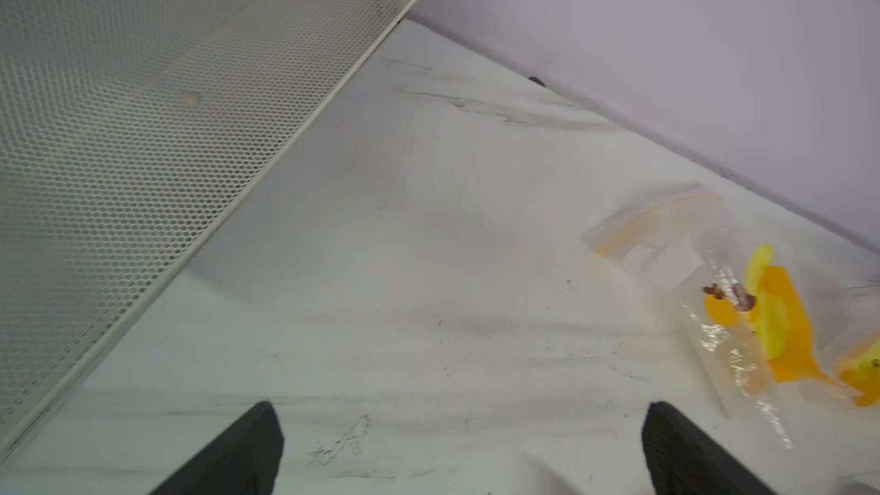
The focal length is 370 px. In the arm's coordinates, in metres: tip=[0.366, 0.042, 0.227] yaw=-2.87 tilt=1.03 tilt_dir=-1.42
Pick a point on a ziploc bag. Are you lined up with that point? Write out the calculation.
Ziploc bag: pixel (669, 240)
Going straight down, the gripper lands at: (415, 445)
Offset right in the picture ~ 0.214 m
Offset up in the picture ~ 0.148 m
Picture right, in the arm's axes = (cos(yaw), sin(yaw)) = (cos(-2.87), sin(-2.87)) = (-0.963, -0.268)
Picture up, in the arm's axes = (-sin(yaw), cos(yaw)) = (0.268, -0.963)
Move = offset right * picture right + offset up * picture up = 0.214 * (-0.963, -0.268) + 0.148 * (0.268, -0.963) = (-0.166, -0.200) m
New position = tip + move = (0.366, 0.042) + (-0.166, -0.200) = (0.200, -0.158) m
Length of the move = sqrt((-0.166)**2 + (-0.200)**2) = 0.260 m
Lined up (within 0.02 m)? 0.260 >= 0.02, so no
